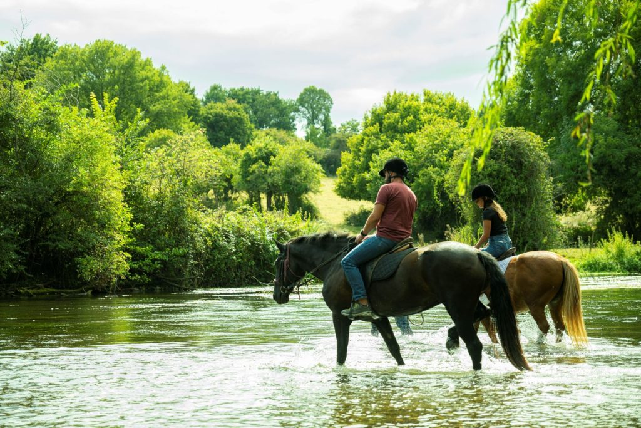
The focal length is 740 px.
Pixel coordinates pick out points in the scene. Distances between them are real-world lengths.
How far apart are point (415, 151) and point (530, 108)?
9.84 m

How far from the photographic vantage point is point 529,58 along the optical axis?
171ft

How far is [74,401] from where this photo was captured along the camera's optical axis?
23.5ft

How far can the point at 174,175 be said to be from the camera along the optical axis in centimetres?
2942

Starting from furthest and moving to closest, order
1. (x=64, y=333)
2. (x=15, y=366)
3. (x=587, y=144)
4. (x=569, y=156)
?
(x=569, y=156) > (x=64, y=333) > (x=15, y=366) > (x=587, y=144)

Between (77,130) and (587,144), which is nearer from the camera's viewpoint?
(587,144)

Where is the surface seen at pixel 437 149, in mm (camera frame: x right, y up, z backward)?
(9179, 5042, -57656)

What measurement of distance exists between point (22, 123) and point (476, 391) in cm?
2050

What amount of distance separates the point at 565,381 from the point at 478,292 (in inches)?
52.8

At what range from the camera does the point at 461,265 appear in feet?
27.6

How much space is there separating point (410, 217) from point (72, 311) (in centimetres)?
1251

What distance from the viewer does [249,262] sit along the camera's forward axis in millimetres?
30844

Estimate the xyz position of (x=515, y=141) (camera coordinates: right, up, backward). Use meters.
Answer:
(8.50, 3.17, -32.16)

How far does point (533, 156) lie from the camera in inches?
1264

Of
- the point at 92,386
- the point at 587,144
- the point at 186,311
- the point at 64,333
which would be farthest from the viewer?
the point at 186,311

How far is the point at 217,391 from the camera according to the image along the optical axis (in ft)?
25.2

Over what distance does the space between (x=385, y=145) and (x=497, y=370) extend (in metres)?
67.3

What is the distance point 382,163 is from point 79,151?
136ft

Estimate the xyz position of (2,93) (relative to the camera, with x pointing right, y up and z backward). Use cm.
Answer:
(-1035, 394, -2402)

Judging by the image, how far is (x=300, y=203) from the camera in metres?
69.3

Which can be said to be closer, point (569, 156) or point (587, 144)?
point (587, 144)

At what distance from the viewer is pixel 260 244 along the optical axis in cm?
3061

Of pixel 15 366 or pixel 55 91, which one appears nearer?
pixel 15 366
